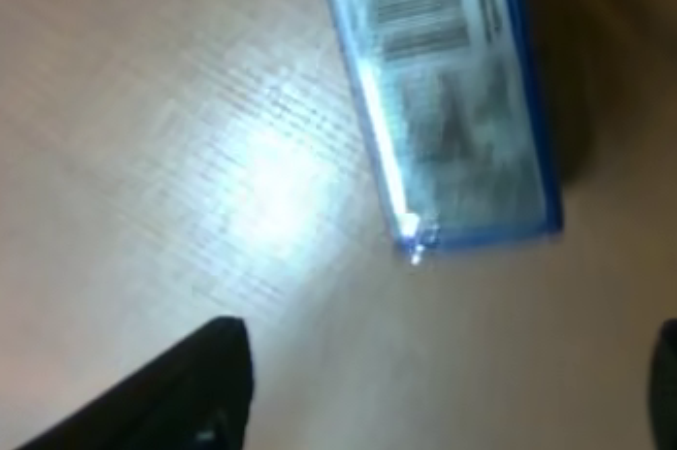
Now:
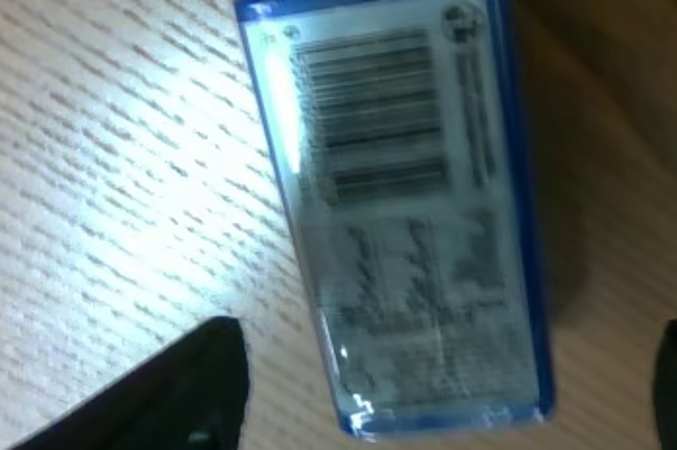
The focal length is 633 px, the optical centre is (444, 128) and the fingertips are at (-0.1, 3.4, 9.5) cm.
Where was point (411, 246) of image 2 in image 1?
[442, 95]
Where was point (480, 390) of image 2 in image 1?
[500, 211]
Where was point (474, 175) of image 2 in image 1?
[486, 33]
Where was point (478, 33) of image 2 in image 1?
out of view
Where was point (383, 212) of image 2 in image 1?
[419, 69]
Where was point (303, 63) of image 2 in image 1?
out of view
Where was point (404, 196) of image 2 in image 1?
[435, 56]
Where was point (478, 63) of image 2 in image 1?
out of view
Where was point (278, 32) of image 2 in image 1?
out of view
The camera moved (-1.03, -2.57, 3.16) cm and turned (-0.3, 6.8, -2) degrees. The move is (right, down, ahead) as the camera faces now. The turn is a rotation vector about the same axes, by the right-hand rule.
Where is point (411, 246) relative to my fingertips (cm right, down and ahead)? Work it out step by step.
Same point in image 1: (442, 95)
Lens distortion: small
With the camera's turn undone = (442, 95) rotated by (0.3, -6.8, 2) degrees = (368, 90)
Shift in y = 90 - 246 = -156 px
Pixels from centre = 90 - 128 = -38 px
Depth = (focal length * move down - pixels from centre * move ahead) / shift = (633 * (-2.57) - (-38) * 3.16) / (-156) = (-1626.81 - (-120.08)) / (-156) = -1506.73 / (-156) = 9.7 cm
Right of the camera = (x - centre x) * depth / focal length = (411 - 444) * 9.7 / 633 = -0.5 cm
Down from the camera = (y - centre y) * depth / focal length = (246 - 128) * 9.7 / 633 = 1.8 cm
From the fingertips = (right, down, depth) - fingertips = (-0.5, 1.8, 9.7) - (-0.1, 3.4, 9.5) = (-0.4, -1.6, 0.2) cm
If I closed now, would that point be between the fingertips? maybe
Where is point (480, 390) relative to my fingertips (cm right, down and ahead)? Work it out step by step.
Same point in image 1: (500, 211)
Lens distortion: small
With the camera's turn undone = (500, 211) rotated by (0.3, -6.8, 2) degrees = (422, 208)
Shift in y = 208 - 390 = -182 px
Pixels from centre = 208 - 128 = 80 px
Depth = (focal length * move down - pixels from centre * move ahead) / shift = (633 * (-2.57) - 80 * 3.16) / (-182) = (-1626.81 - 252.8) / (-182) = -1879.61 / (-182) = 10.3 cm
Right of the camera = (x - centre x) * depth / focal length = (480 - 444) * 10.3 / 633 = 0.6 cm
Down from the camera = (y - centre y) * depth / focal length = (390 - 128) * 10.3 / 633 = 4.3 cm
From the fingertips = (right, down, depth) - fingertips = (0.6, 4.3, 10.3) - (-0.1, 3.4, 9.5) = (0.7, 0.9, 0.8) cm
If I closed now, would that point be between the fingertips? maybe
